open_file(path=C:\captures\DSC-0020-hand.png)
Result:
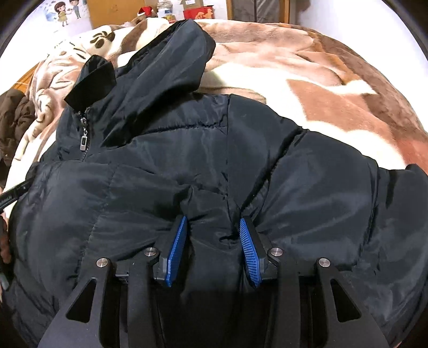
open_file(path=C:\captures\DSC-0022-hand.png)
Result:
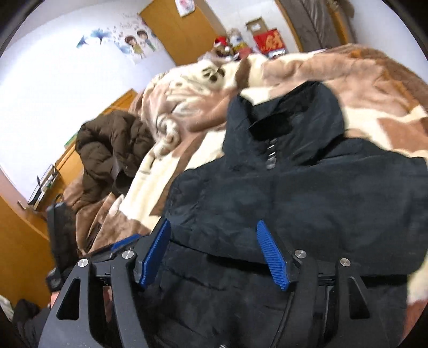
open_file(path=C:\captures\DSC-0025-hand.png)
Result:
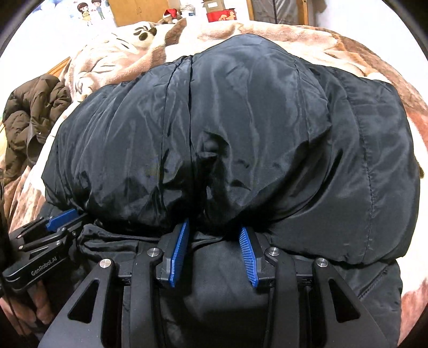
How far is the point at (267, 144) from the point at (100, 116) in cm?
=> Roughly 15.9 cm in a straight line.
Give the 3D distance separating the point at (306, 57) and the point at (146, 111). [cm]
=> I'd say 40.7 cm.
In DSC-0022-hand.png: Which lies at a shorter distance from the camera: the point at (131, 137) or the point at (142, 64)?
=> The point at (131, 137) is closest.
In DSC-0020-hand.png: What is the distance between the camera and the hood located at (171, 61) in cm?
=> The hood located at (171, 61) sits about 12.8 cm away.
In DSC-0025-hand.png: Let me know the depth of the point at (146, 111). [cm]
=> Its depth is about 11.1 cm.
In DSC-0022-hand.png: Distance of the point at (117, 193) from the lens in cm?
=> The point at (117, 193) sits about 65.0 cm away.
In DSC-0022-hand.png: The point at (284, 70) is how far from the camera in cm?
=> Roughly 51.8 cm from the viewpoint.
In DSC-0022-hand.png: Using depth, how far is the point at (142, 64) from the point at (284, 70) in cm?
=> That's roughly 186.2 cm.
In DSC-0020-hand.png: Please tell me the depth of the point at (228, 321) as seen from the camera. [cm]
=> Somewhere near 6.3 cm.
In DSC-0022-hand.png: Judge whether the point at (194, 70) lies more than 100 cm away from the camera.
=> No.
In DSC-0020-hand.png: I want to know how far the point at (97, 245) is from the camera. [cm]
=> Around 8.9 cm.
